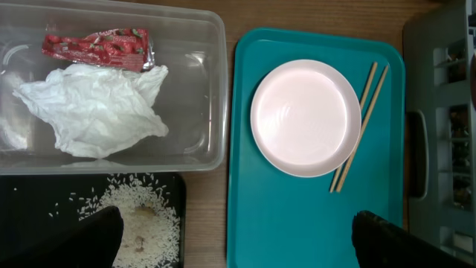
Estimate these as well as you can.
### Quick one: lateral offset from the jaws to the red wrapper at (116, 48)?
left 16.3 cm

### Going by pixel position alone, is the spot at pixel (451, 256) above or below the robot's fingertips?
below

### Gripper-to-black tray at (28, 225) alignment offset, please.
left 29.2 cm / down 18.8 cm

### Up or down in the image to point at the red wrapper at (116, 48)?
up

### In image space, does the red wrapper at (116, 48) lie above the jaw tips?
yes

